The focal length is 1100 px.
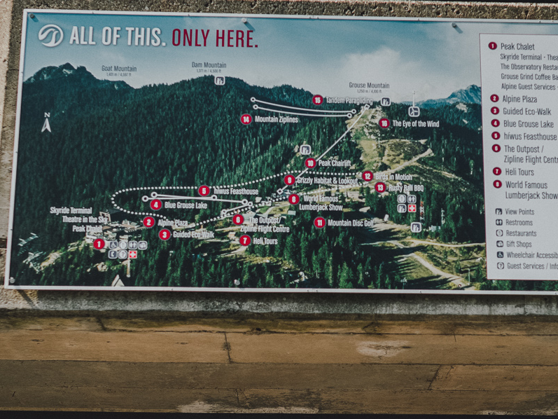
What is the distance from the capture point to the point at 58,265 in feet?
17.2

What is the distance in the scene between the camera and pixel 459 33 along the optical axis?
5.62 meters

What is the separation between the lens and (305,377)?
20.3ft

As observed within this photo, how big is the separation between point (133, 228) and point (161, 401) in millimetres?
1741

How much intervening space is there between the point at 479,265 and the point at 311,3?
1606mm

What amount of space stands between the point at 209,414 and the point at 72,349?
1375mm

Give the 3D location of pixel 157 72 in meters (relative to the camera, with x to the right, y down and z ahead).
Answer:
(-0.60, -0.68, 5.63)

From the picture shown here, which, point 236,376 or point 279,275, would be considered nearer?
point 279,275

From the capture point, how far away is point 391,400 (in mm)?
6625

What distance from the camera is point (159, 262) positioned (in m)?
5.25

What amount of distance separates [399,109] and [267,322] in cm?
125

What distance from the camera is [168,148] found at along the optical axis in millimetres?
5484

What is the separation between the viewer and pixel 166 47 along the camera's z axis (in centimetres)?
568

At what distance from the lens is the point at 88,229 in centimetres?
533

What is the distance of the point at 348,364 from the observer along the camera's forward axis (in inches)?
235

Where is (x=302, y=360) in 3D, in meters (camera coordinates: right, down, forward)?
(0.13, 0.81, 5.89)

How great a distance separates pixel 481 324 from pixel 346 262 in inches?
28.2

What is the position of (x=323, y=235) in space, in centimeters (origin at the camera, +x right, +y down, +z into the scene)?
(22, 13, 527)

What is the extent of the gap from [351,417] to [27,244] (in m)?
2.48
